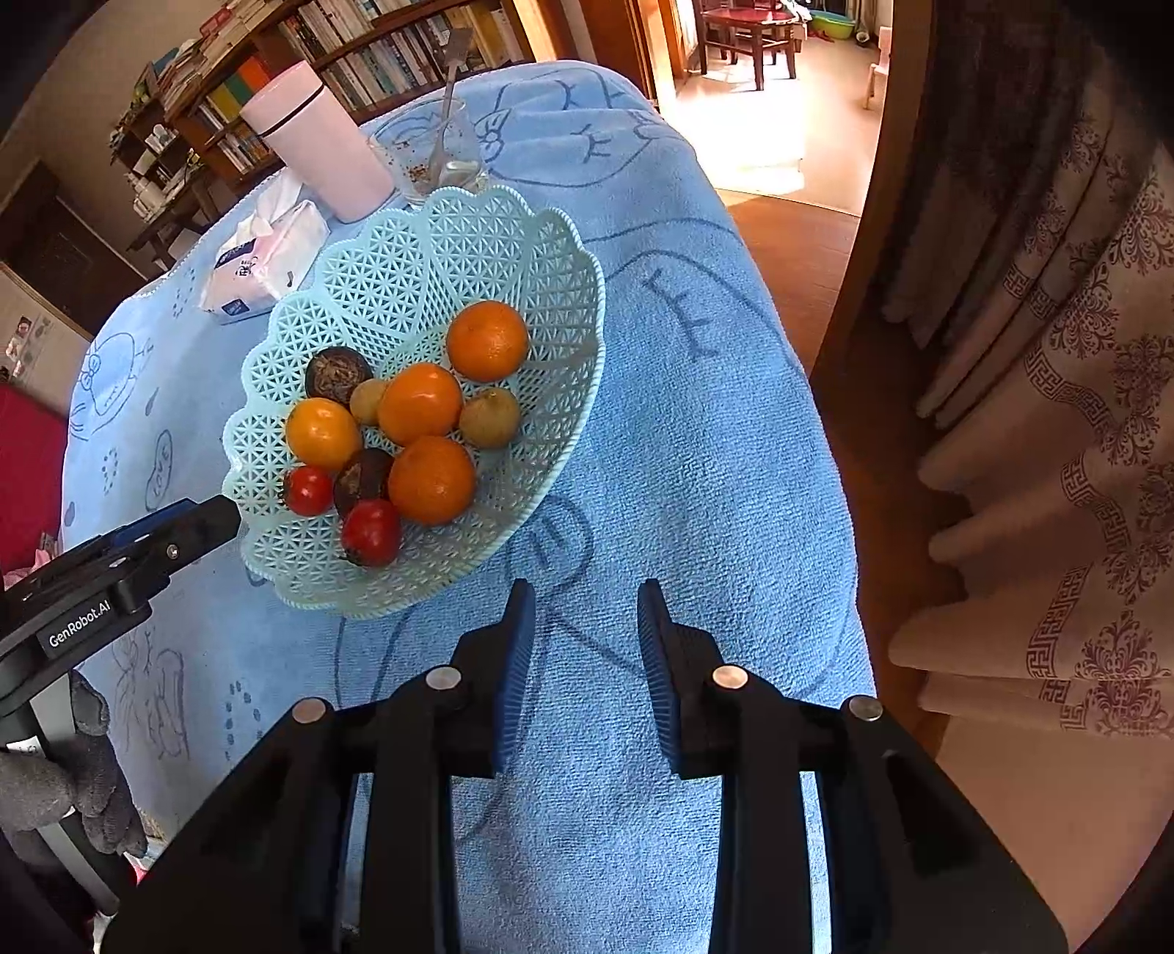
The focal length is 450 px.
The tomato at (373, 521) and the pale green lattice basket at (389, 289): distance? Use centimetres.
approx. 14.8 cm
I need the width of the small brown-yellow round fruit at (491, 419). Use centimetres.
approx. 2.6 cm
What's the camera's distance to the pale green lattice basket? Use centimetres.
approx. 23.4 cm
